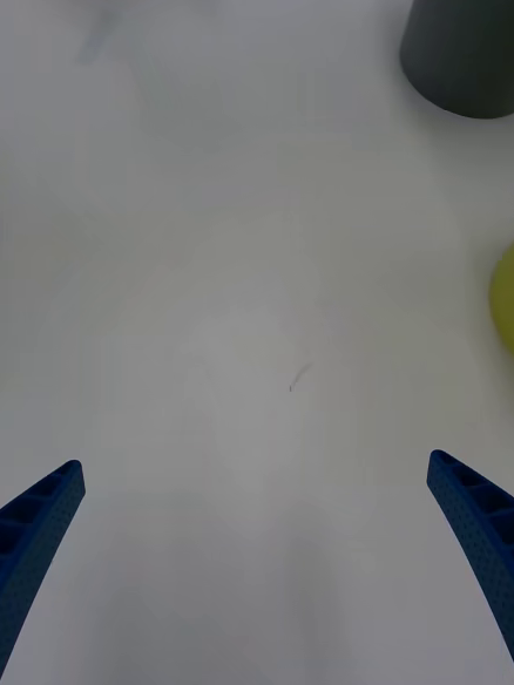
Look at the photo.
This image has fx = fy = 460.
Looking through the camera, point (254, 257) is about 402 mm away.
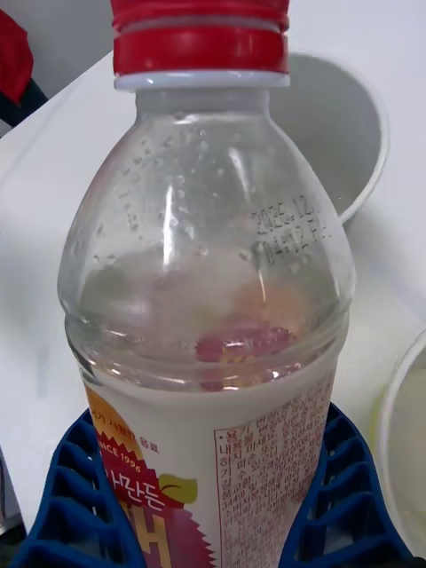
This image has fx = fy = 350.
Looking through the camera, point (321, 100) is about 335 mm away.
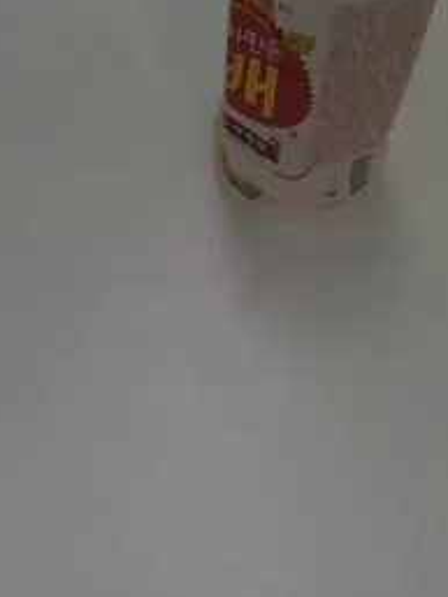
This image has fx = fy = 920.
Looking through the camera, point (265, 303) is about 342 mm away.
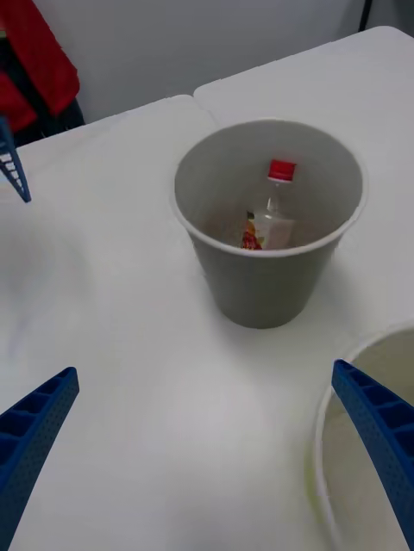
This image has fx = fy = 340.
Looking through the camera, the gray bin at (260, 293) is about 393 mm away.
